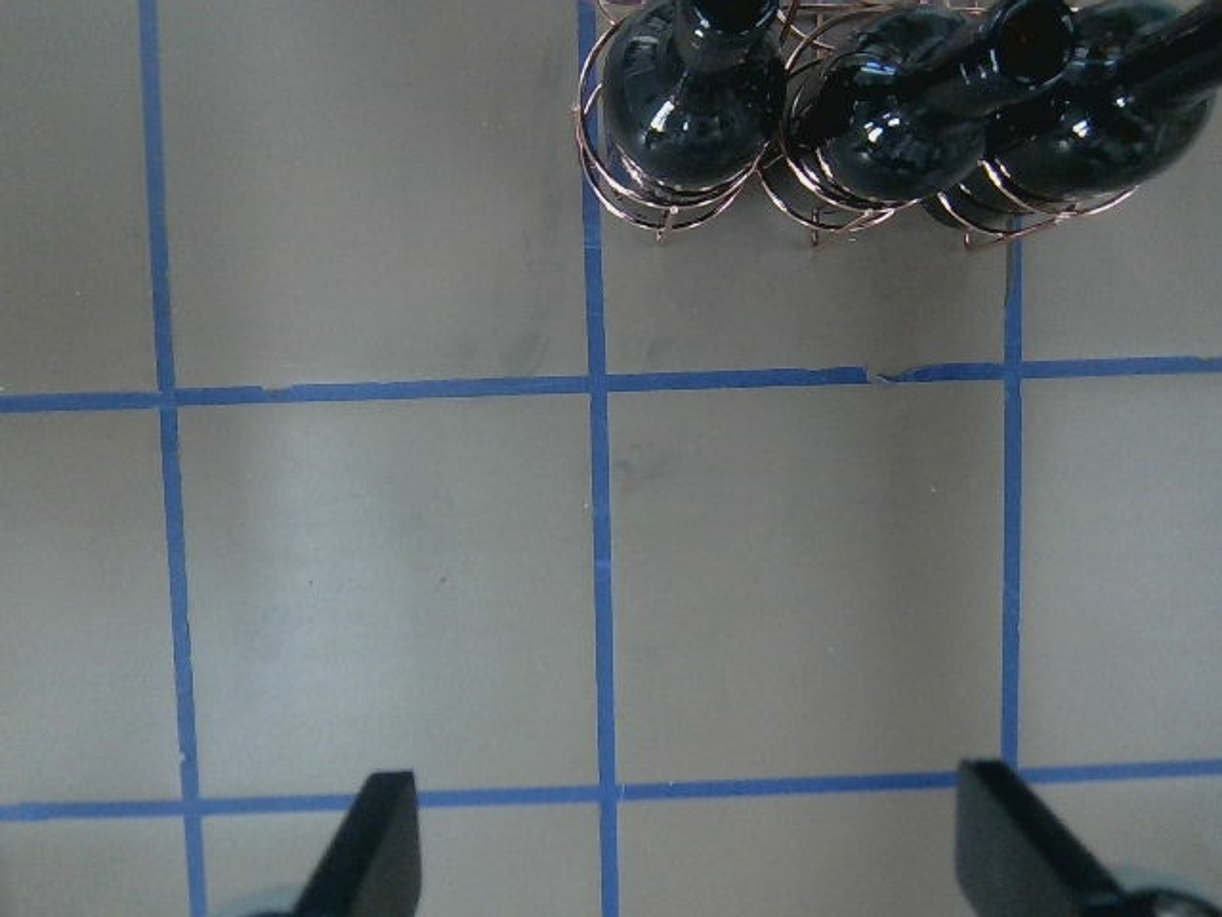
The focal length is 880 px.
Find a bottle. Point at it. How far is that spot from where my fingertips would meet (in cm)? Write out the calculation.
Where the fingertips would meet: pixel (682, 784), depth ~ 16.0 cm
Bottle: pixel (694, 46), depth ~ 25.8 cm
Ahead = object depth - fingertip depth = 25.8 - 16.0 = 9.8 cm
Right of the fingertips ~ 1.0 cm
Down from the fingertips ~ -17.9 cm
Straight-line distance = sqrt(ahead**2 + right**2 + down**2) = sqrt(9.8**2 + 1.0**2 + (-17.9)**2) = 20.4 cm
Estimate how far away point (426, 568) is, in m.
0.508
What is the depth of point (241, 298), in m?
0.495
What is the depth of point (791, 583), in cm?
51.2
